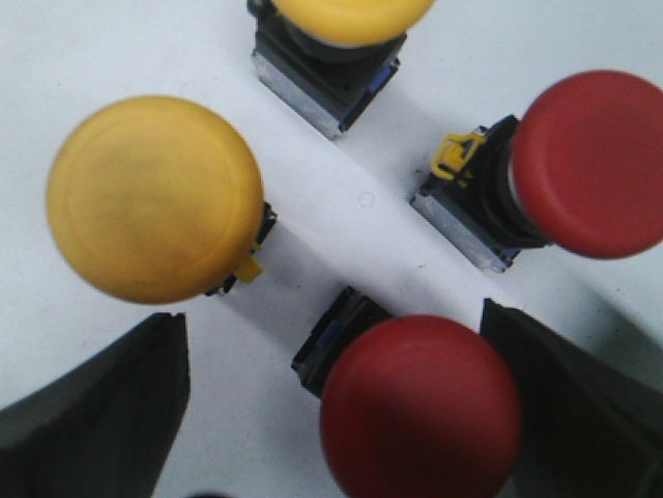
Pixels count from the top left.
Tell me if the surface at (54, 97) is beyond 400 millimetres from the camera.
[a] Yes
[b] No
[b] No
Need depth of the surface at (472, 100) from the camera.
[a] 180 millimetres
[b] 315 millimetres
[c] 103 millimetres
[a] 180 millimetres
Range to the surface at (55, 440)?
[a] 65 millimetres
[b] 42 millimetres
[a] 65 millimetres
